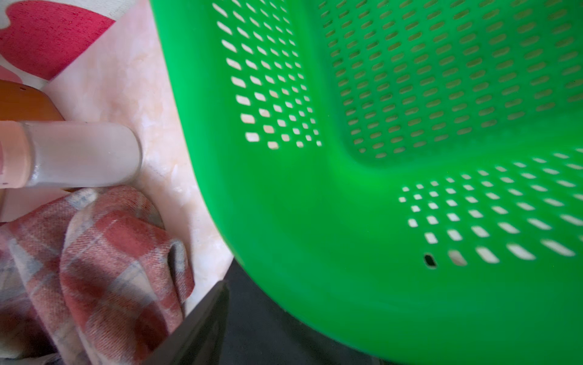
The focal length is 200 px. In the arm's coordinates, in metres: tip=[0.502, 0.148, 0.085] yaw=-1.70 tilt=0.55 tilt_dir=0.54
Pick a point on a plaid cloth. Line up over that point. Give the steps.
Plaid cloth: pixel (96, 272)
Spot straight below the gripper: (324, 243)
Offset right in the image: about -0.207 m
Offset up in the image: about -0.039 m
Image right, in the arm's axes = (cos(yaw), sin(yaw)) = (cos(-1.70), sin(-1.70)) = (-0.129, -0.992)
Image up, in the arm's axes = (-sin(yaw), cos(yaw)) = (0.992, -0.129)
Move = offset right * image right + offset up * image up = -0.207 * (-0.129, -0.992) + (-0.039) * (0.992, -0.129) = (-0.012, 0.210) m
New position = tip + move = (0.502, 0.148) + (-0.012, 0.210) = (0.490, 0.358) m
Distance to move = sqrt((-0.012)^2 + 0.210^2) = 0.210 m
Lined up already (within 0.02 m)? 0.210 >= 0.02, so no
